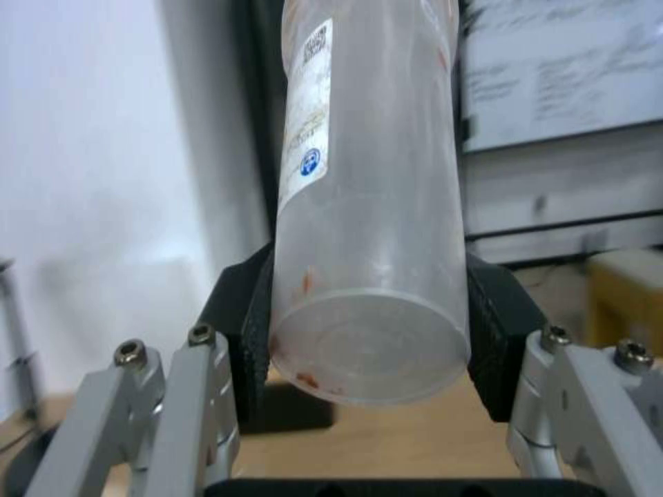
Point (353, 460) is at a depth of 51.3 cm.
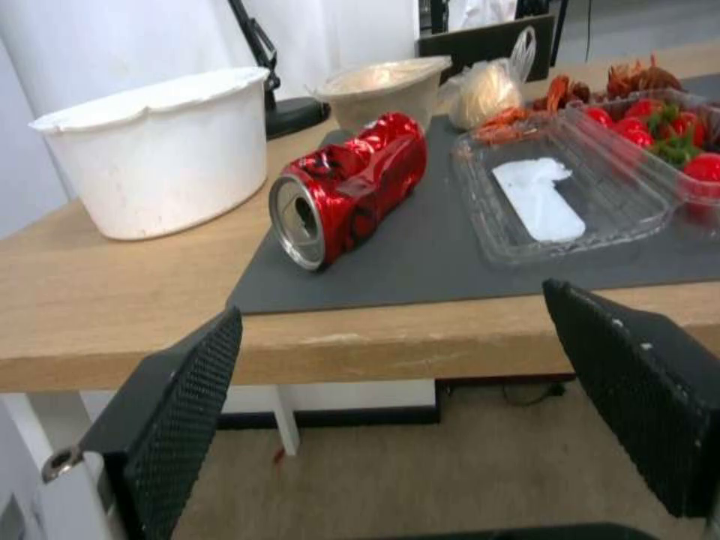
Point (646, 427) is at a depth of 7.6 cm.
